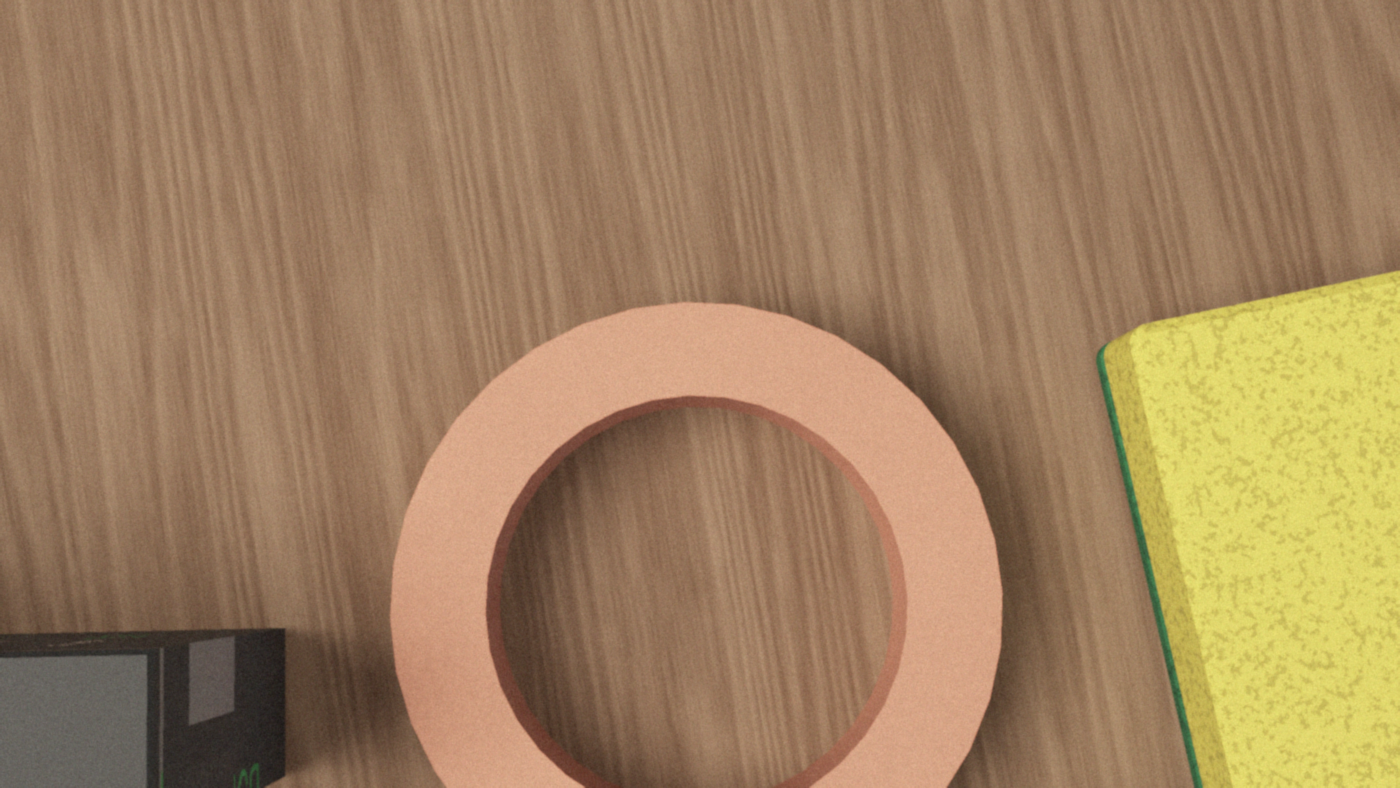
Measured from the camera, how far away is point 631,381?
0.328 m

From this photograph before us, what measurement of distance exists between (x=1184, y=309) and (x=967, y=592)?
0.250ft

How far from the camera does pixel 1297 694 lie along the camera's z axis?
1.039 ft

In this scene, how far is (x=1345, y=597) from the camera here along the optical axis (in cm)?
31.8

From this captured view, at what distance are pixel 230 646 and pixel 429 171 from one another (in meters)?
0.104

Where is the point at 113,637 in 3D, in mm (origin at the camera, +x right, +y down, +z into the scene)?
(-102, 42, 314)

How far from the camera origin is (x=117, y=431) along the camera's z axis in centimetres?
35.1

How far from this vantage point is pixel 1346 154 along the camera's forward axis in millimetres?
357

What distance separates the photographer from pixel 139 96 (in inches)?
14.07

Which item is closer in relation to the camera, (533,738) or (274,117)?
(533,738)

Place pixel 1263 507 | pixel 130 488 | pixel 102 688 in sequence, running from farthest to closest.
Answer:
pixel 130 488 > pixel 1263 507 > pixel 102 688

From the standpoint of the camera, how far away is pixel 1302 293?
32.5 centimetres

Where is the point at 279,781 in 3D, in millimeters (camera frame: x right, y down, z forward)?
(-80, 74, 345)

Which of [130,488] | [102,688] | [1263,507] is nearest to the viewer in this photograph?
[102,688]

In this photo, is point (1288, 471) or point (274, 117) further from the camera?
point (274, 117)

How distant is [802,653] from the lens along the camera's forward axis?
0.348 meters

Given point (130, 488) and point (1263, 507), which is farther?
point (130, 488)

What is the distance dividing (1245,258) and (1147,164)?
27 millimetres

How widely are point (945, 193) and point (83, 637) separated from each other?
18.1 cm

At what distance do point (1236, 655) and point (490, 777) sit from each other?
134 millimetres

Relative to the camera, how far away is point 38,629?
13.68 inches

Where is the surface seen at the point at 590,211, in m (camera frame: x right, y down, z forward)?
(-0.022, -0.036, 0.355)

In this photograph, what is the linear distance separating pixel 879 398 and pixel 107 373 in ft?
0.493
